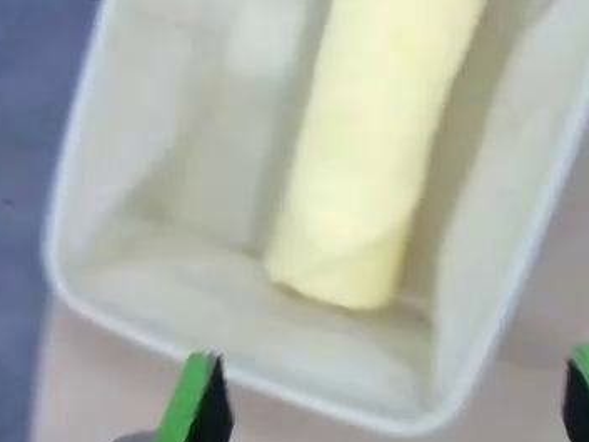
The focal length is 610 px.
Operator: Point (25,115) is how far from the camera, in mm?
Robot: 1338 mm
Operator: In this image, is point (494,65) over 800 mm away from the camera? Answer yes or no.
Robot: no
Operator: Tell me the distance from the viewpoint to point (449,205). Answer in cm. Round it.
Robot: 37 cm
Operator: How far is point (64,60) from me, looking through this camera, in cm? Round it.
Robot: 129 cm
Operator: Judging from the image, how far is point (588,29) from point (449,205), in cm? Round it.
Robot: 16 cm
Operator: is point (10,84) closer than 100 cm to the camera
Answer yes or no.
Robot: no
